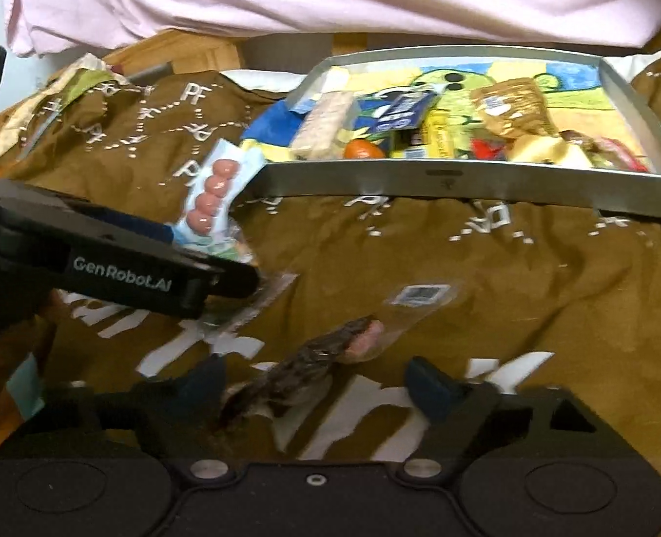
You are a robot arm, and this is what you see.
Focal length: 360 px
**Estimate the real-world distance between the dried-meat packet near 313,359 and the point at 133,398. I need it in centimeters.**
8.2 cm

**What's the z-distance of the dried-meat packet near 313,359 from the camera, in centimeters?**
14.8 cm

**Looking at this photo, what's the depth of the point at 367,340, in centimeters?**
16.5 cm

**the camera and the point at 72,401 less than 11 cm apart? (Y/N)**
Y

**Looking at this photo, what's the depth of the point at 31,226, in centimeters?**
8.2 cm

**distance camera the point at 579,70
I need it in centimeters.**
30.1 cm

